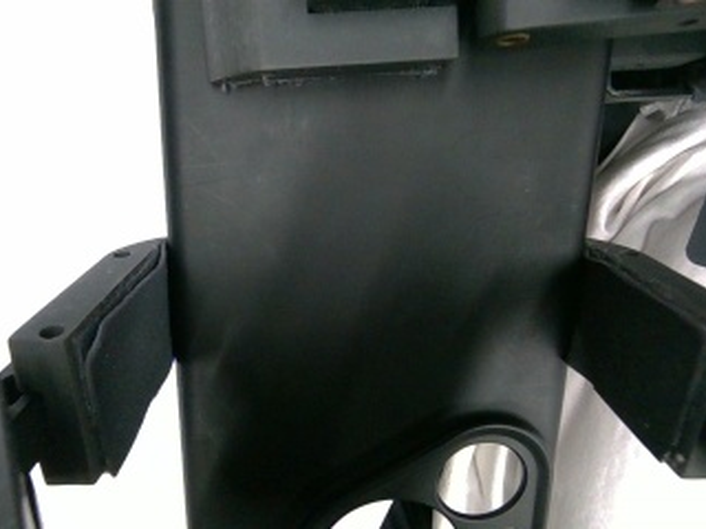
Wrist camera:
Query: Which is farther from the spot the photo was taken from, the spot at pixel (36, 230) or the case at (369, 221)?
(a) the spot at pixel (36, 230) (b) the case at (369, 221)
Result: (a) the spot at pixel (36, 230)
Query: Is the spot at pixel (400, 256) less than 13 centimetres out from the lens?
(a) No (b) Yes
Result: (b) Yes
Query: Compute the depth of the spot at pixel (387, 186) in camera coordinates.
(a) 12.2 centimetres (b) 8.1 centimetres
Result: (b) 8.1 centimetres
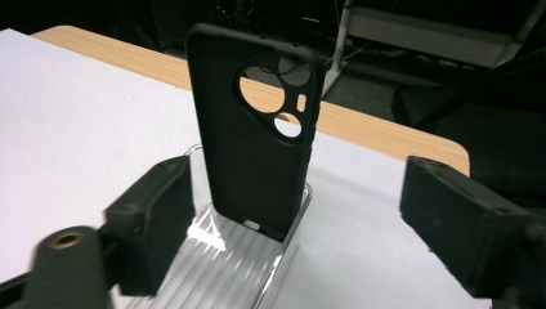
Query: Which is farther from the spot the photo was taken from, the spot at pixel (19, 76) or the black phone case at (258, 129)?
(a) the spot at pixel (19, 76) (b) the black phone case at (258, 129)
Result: (a) the spot at pixel (19, 76)
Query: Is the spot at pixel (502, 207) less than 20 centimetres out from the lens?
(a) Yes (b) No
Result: (a) Yes
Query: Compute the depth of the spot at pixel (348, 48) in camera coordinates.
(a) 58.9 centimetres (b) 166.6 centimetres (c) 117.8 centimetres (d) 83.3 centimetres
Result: (b) 166.6 centimetres
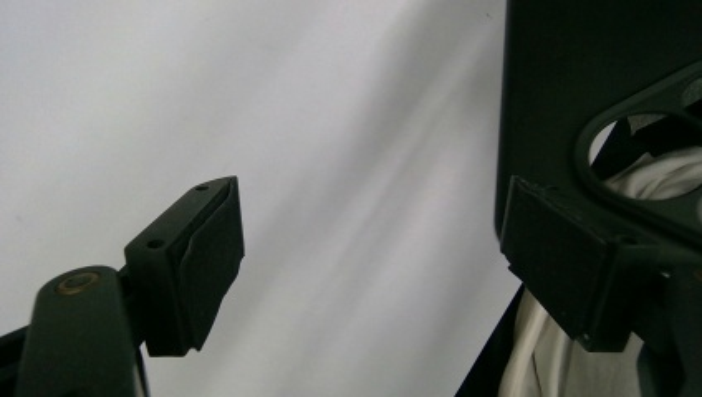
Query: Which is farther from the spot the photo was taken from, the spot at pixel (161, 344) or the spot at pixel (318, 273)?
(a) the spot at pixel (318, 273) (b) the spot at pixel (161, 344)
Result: (a) the spot at pixel (318, 273)
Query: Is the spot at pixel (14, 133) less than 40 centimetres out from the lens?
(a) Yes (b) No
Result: (a) Yes
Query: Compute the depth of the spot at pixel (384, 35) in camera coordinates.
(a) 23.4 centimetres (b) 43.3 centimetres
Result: (a) 23.4 centimetres
